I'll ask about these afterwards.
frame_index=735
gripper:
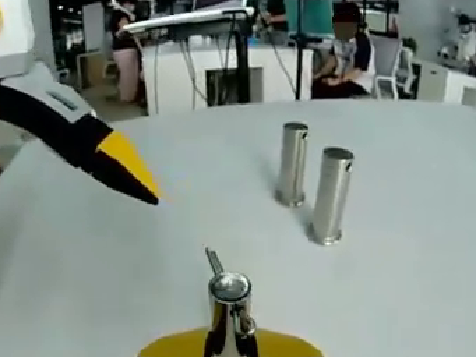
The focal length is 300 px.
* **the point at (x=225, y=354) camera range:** 10.2 cm.
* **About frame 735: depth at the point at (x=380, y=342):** 12.5 cm.
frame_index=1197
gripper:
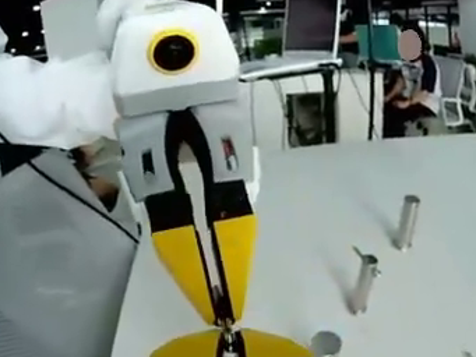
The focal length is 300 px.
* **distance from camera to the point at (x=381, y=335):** 21.0 cm.
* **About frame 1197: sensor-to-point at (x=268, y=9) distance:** 464.4 cm.
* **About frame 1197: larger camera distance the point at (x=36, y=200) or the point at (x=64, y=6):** The point at (x=64, y=6).
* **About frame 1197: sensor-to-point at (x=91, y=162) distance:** 115.6 cm.
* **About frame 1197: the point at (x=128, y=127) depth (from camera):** 17.0 cm.
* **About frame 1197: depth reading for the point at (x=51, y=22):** 371.8 cm.
